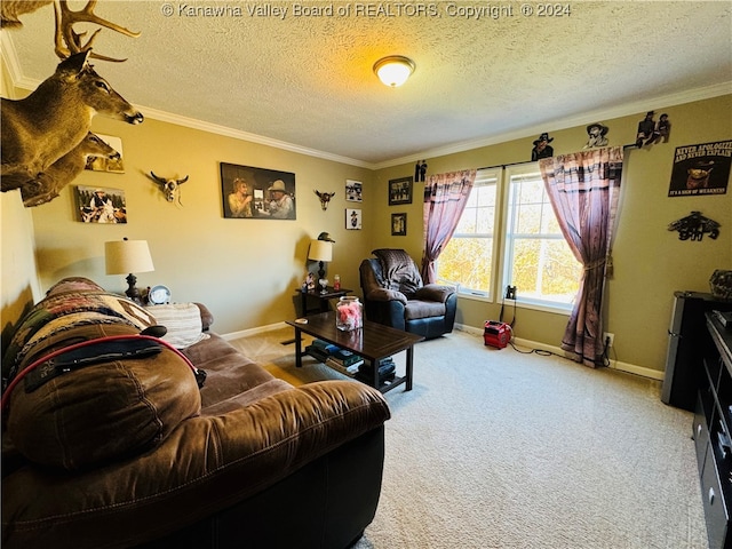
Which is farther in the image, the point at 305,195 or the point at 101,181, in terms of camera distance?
the point at 305,195

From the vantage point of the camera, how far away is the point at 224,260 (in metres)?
3.48

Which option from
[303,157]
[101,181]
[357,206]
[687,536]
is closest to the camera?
[687,536]

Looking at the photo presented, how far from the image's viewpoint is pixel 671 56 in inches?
75.3

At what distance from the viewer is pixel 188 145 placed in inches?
122

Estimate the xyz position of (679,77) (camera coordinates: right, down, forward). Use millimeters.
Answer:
(2281, -1433, 2156)

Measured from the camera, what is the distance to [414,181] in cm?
436

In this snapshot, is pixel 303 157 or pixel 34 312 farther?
pixel 303 157

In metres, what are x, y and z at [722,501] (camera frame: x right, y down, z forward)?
(1.32, 0.84, 1.10)

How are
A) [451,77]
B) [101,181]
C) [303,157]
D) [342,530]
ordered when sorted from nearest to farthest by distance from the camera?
[342,530], [451,77], [101,181], [303,157]

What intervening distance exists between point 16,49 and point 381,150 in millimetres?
3299

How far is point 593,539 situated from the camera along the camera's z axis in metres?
1.25

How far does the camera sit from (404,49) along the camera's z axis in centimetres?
187

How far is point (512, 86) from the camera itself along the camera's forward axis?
7.60 feet

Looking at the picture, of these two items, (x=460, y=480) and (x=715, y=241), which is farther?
(x=715, y=241)

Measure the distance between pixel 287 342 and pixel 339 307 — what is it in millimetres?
1184

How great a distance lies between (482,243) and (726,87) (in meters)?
2.22

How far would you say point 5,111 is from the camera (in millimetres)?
924

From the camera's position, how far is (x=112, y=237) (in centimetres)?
278

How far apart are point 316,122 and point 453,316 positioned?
8.74ft

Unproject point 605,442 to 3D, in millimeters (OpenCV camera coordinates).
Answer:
(1476, 1032, 1828)

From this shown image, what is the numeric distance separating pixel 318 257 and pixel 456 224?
6.15 feet

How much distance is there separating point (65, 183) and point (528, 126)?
3.77 meters
